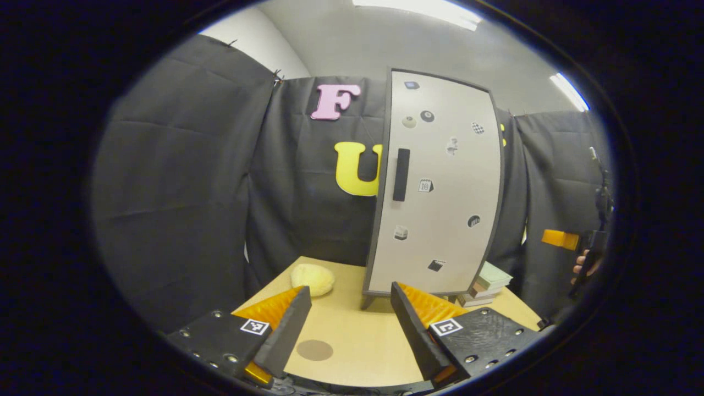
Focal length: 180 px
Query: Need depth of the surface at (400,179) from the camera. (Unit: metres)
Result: Estimated at 0.425 m.
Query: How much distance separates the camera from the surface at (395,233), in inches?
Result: I'd estimate 18.8 in.
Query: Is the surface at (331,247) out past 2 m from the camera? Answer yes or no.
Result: No
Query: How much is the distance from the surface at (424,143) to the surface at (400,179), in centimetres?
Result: I'd say 14.3 cm.
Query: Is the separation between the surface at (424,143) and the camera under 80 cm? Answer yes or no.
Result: Yes
